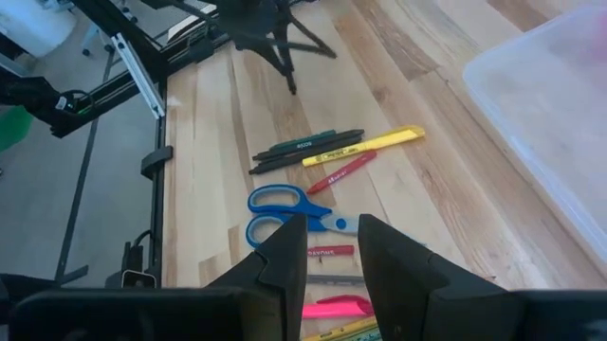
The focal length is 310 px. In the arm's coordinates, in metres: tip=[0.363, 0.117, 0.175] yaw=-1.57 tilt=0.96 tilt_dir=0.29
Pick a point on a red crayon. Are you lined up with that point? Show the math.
Red crayon: pixel (353, 166)
Where the gripper would land, going straight down: (400, 303)
Gap right in the picture ~ -0.028 m
Gap up in the picture ~ 0.142 m
Picture right, in the arm's axes = (cos(yaw), sin(yaw)) = (cos(-1.57), sin(-1.57)) = (0.001, -1.000)
Picture up, in the arm's axes = (-sin(yaw), cos(yaw)) = (1.000, 0.001)
Move = gap right * picture right + gap up * picture up = -0.028 * (0.001, -1.000) + 0.142 * (1.000, 0.001) = (0.142, 0.028) m
Goal = tip + move = (0.363, 0.117) + (0.142, 0.028) = (0.505, 0.145) m
Distance to move = sqrt(0.142**2 + 0.028**2) = 0.145 m
Lined up (within 0.02 m)? 0.145 >= 0.02, so no
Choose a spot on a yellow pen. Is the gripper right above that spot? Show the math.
Yellow pen: pixel (408, 133)
Where the gripper would land, going straight down: (400, 303)
Gap right in the picture ~ 0.035 m
Gap up in the picture ~ 0.165 m
Picture right, in the arm's axes = (cos(yaw), sin(yaw)) = (cos(-1.57), sin(-1.57)) = (0.001, -1.000)
Picture up, in the arm's axes = (-sin(yaw), cos(yaw)) = (1.000, 0.001)
Move = gap right * picture right + gap up * picture up = 0.035 * (0.001, -1.000) + 0.165 * (1.000, 0.001) = (0.165, -0.035) m
Goal = tip + move = (0.363, 0.117) + (0.165, -0.035) = (0.528, 0.082) m
Distance to move = sqrt(0.165**2 + (-0.035)**2) = 0.169 m
Lined up (within 0.02 m)? 0.169 >= 0.02, so no
